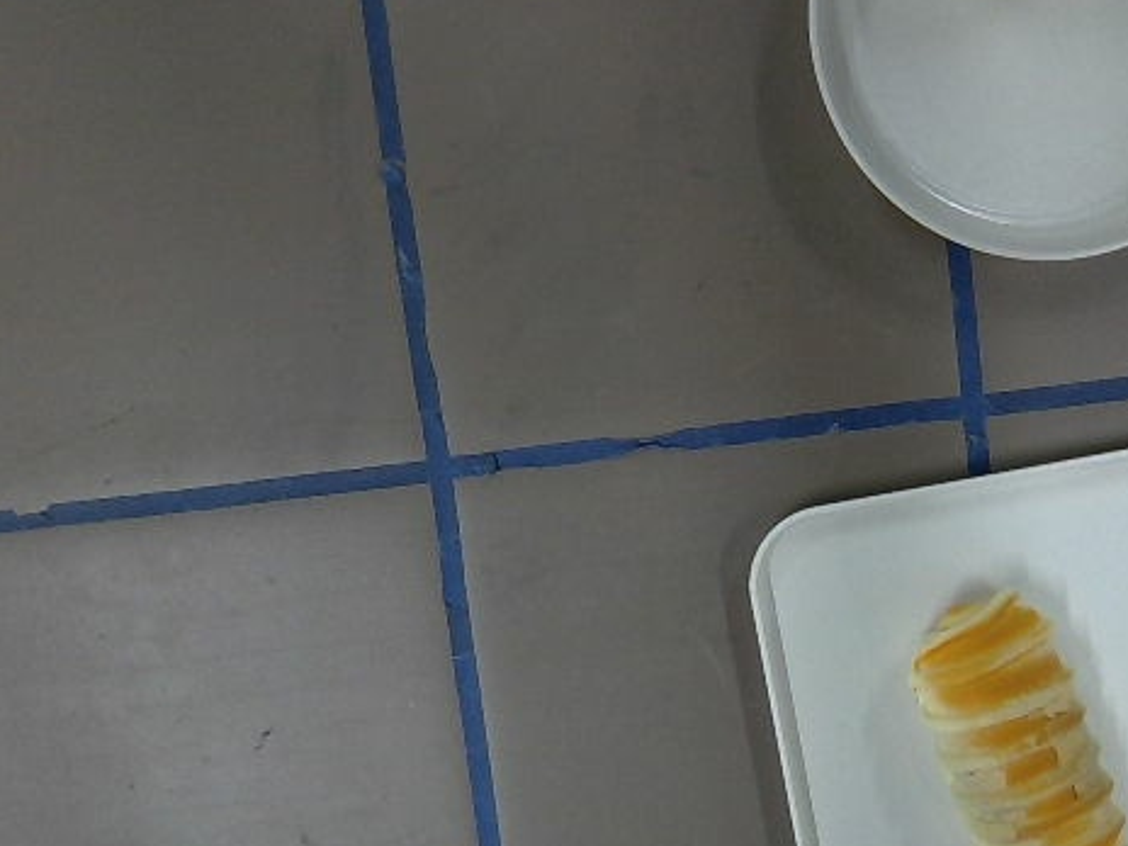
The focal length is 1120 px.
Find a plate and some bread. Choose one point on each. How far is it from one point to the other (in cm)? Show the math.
Plate: pixel (1048, 98), depth ≈ 48.1 cm
Bread: pixel (1031, 788), depth ≈ 46.8 cm
Gap in the image plane ≈ 29.2 cm
Depth gap = 48.1 − 46.8 = 1.3 cm
Distance = √(gap in the image plane² + depth gap²) = √(29.2² + 1.3²) = 29.2 cm
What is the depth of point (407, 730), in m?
0.509
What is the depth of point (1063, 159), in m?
0.483
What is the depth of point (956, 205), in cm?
48.1
